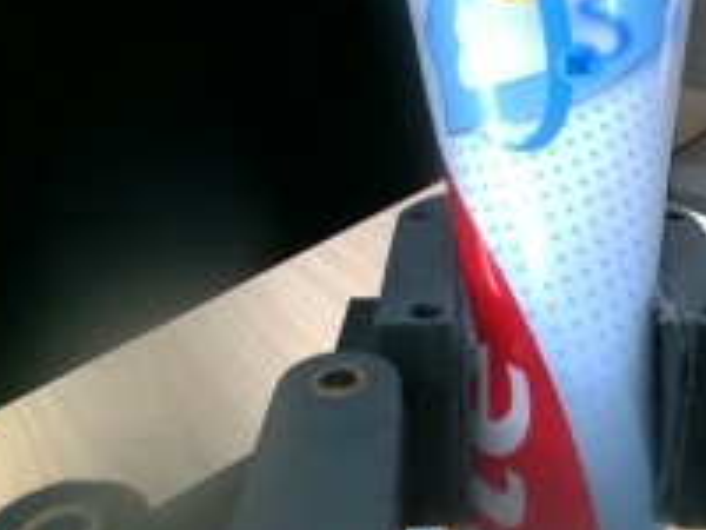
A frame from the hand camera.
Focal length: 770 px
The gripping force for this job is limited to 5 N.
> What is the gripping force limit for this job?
The gripping force limit is 5 N.
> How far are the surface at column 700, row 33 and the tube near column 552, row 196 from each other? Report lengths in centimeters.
161.8 centimeters
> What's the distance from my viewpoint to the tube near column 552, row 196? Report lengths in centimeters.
7.8 centimeters
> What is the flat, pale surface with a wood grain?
A light wooden tabletop
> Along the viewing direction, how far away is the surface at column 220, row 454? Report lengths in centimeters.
41.8 centimeters
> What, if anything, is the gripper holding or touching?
The gripper is holding a white, red and blue tube between its jaws.
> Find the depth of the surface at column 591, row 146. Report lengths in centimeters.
7.6 centimeters
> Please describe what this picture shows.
The picture shows dark gripper jaws around a shiny white tube with red and blue markings, with a light wood-grain surface and a dark area behind them.
